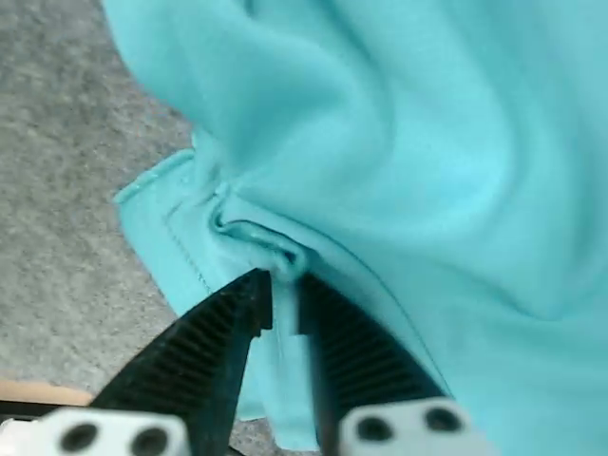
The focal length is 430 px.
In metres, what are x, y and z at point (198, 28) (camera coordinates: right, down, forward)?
(-0.021, -0.041, 0.092)

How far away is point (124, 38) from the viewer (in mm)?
96

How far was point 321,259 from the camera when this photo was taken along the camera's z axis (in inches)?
4.79

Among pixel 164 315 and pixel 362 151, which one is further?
pixel 164 315

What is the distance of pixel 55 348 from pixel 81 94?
110 millimetres

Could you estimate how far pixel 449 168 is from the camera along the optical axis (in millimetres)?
101

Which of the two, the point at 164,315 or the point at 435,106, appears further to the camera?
the point at 164,315

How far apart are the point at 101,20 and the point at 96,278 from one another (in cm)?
8.4

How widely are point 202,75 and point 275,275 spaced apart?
0.058m

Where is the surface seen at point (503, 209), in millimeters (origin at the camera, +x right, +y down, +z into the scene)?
(49, -3, 104)

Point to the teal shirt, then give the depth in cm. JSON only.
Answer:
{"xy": [408, 142], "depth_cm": 10.0}

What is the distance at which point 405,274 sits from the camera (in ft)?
0.396

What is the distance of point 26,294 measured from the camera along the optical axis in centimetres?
15.5

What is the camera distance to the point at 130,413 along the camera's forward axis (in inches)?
3.06

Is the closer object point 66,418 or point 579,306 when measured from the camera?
point 66,418

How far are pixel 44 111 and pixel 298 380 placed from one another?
11.5 cm

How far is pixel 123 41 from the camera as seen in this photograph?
9.7cm

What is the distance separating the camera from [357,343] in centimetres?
9.9
